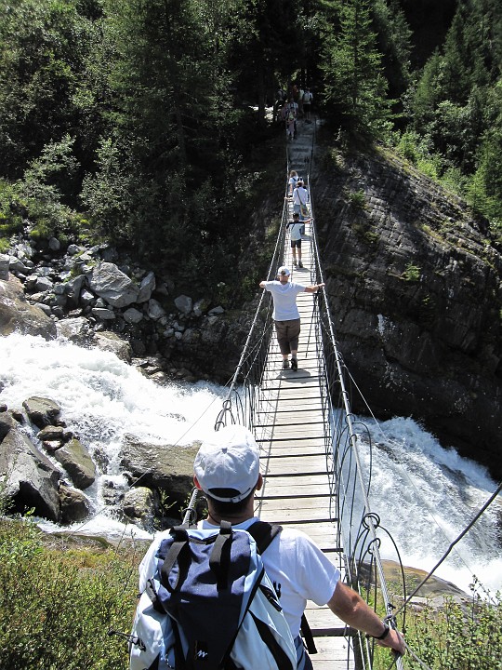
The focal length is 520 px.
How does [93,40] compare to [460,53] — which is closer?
[93,40]

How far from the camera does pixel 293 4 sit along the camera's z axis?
13.5 meters

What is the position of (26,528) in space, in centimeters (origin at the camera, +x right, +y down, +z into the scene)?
(-200, 172, 462)

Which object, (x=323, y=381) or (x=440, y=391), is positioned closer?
(x=323, y=381)

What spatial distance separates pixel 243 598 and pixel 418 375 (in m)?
10.4

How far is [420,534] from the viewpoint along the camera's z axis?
26.3 feet

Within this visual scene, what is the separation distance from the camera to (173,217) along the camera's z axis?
38.7 feet

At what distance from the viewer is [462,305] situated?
11.6 metres

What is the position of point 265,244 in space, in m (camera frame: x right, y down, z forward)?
(0.33, -2.09, 11.91)

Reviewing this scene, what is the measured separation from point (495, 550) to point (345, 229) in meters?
7.03

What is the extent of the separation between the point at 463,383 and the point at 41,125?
1244 centimetres

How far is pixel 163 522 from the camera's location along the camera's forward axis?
273 inches

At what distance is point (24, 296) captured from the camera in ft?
34.0

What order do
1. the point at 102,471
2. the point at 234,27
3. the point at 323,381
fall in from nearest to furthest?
the point at 323,381, the point at 102,471, the point at 234,27

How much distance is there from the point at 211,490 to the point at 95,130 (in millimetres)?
14253

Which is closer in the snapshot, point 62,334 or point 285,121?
point 62,334

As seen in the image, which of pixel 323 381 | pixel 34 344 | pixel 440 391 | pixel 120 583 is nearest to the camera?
pixel 120 583

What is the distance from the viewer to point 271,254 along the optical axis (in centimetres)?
1159

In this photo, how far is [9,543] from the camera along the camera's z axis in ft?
12.5

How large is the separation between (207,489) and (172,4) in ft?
42.8

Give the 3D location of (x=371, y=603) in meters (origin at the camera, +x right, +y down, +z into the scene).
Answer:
(1.10, 2.45, 4.73)

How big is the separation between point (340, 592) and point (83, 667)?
232cm

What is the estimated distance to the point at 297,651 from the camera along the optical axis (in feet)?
5.51
